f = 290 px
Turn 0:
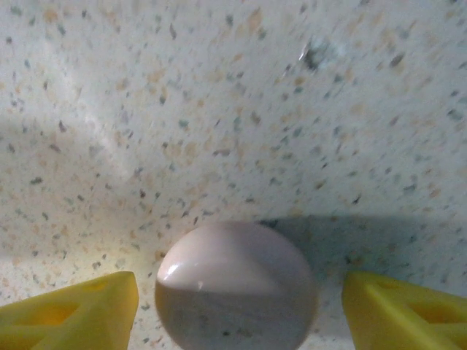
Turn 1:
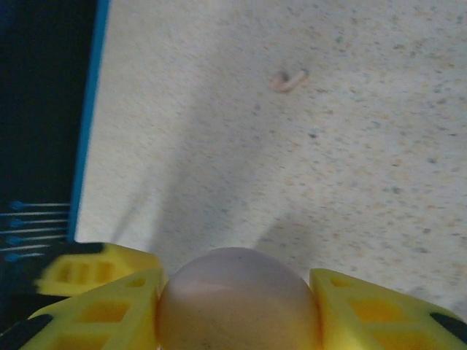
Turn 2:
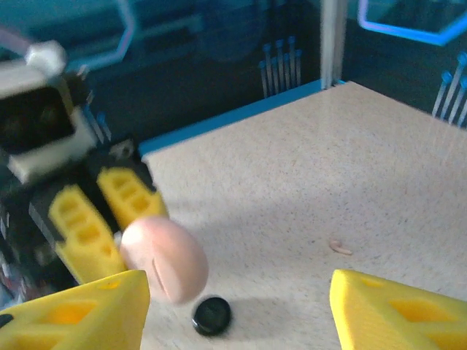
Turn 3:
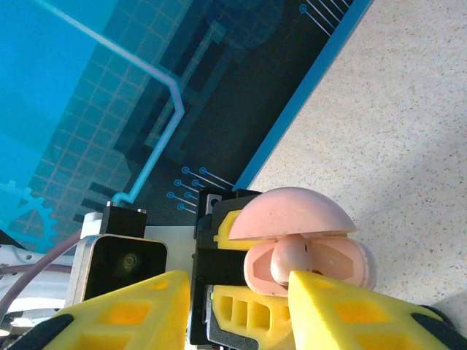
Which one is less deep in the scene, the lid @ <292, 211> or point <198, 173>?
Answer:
The lid @ <292, 211>.
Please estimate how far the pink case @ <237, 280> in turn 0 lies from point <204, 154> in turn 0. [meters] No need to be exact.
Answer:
0.04 m.
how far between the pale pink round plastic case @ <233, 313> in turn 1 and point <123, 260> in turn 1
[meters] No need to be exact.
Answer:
0.09 m.
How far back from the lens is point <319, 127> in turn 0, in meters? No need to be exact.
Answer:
0.08 m.
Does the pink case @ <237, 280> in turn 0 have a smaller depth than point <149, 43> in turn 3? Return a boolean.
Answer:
True
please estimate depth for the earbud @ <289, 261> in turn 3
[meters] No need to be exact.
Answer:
0.10 m.
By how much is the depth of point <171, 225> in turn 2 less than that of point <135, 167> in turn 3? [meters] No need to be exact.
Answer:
0.52 m.
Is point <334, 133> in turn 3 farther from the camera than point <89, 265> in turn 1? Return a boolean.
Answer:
True
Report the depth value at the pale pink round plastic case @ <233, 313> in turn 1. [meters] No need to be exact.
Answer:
0.07 m.
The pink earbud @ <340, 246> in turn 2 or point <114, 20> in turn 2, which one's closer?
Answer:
The pink earbud @ <340, 246> in turn 2.
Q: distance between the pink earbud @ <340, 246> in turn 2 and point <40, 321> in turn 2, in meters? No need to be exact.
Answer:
0.40 m.
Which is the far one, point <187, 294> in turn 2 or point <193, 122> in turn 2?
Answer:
Point <193, 122> in turn 2.
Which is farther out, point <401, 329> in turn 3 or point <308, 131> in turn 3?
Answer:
Point <308, 131> in turn 3.
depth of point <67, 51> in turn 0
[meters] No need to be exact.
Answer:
0.08 m.
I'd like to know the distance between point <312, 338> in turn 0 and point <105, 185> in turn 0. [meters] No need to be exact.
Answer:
0.09 m.
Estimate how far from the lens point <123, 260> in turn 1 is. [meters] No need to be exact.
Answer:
0.14 m.
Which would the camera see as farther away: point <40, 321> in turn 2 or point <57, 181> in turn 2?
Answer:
Point <57, 181> in turn 2.
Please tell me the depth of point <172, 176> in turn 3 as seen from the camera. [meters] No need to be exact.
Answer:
0.69 m.
